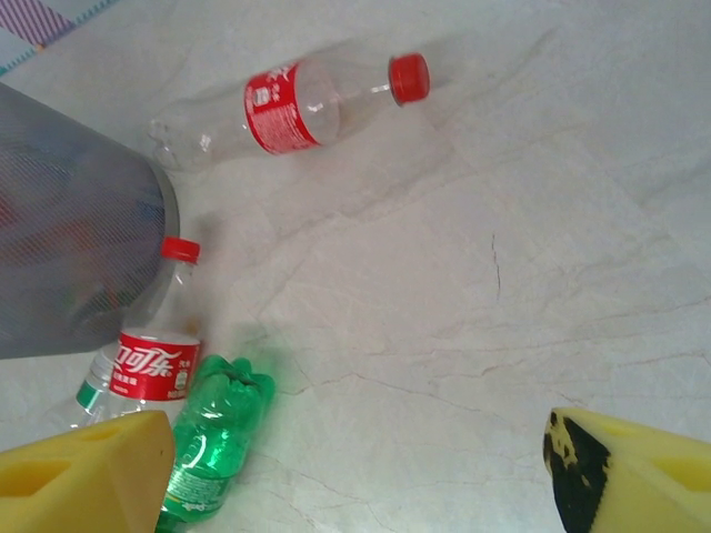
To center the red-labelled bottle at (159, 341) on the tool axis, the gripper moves 15cm left and 13cm down.
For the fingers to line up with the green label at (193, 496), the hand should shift 11cm left.
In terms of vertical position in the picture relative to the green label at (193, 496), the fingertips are further up.
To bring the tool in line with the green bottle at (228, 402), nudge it left.
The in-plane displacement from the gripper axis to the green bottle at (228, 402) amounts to 9cm left and 14cm down.
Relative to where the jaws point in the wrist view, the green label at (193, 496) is 20cm down.
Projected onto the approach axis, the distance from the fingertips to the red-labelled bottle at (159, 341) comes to 21cm.
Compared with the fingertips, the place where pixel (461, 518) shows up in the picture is lower.
